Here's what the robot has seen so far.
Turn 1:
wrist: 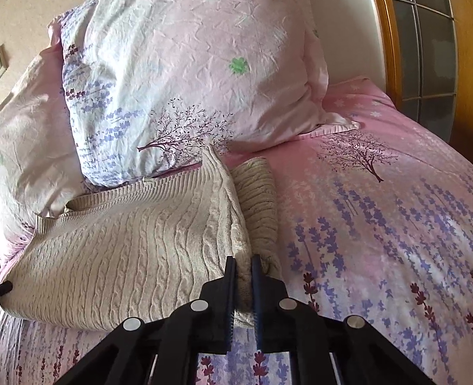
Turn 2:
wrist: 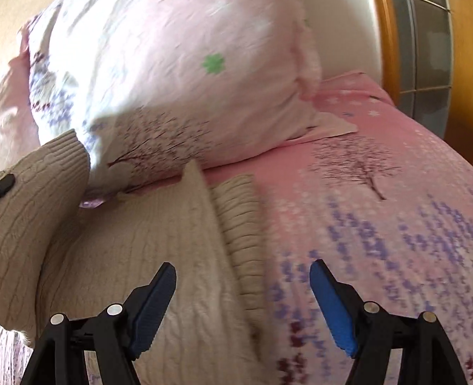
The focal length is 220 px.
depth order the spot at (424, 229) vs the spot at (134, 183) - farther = the spot at (134, 183)
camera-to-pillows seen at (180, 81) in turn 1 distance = 24.5 cm
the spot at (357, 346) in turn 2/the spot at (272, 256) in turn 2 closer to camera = the spot at (357, 346) in turn 2
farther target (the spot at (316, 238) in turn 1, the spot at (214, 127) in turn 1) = the spot at (214, 127) in turn 1
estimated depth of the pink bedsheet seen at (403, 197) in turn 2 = 16.8 cm
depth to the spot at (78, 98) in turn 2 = 20.6 cm
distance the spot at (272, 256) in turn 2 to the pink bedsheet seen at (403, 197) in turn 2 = 14.2 cm
